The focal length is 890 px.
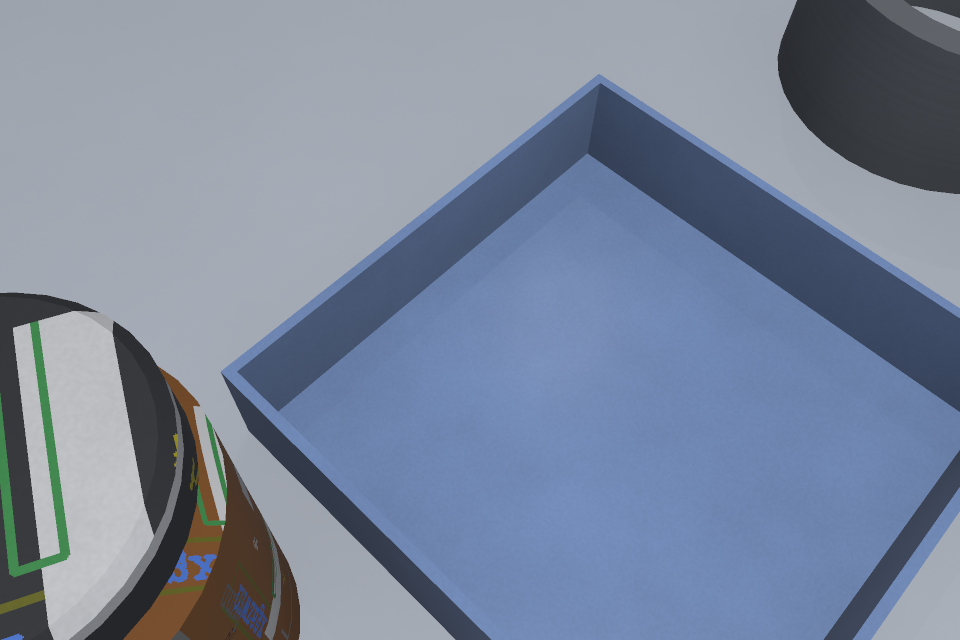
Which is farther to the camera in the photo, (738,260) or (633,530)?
(738,260)

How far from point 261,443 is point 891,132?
0.642 ft

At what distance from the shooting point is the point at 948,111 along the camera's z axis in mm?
243

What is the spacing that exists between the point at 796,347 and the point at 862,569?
0.193 ft

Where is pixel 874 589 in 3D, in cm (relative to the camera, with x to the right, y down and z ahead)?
(8.2, 5.6, 18.6)

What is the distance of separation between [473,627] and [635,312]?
101mm

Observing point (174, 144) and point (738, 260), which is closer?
point (738, 260)

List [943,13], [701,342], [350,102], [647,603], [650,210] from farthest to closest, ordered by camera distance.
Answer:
1. [943,13]
2. [350,102]
3. [650,210]
4. [701,342]
5. [647,603]

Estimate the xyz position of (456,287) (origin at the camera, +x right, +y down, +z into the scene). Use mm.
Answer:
(-6, -9, 242)

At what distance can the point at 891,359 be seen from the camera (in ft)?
0.760

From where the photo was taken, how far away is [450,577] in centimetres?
20.1

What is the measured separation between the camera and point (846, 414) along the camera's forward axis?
0.225 meters

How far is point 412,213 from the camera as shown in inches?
10.20

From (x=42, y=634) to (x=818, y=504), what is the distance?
17.1cm

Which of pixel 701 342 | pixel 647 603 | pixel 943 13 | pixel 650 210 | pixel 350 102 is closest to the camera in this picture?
pixel 647 603

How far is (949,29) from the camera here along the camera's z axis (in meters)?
0.234

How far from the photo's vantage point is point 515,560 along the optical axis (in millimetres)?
204

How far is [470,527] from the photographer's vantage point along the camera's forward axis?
0.208m

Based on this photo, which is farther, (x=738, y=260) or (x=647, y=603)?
(x=738, y=260)

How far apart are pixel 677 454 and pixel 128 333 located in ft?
0.455

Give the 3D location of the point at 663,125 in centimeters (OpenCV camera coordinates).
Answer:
(4.9, -5.2, 23.7)

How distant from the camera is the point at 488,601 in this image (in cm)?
19.9

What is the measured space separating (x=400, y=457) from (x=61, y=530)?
0.113m
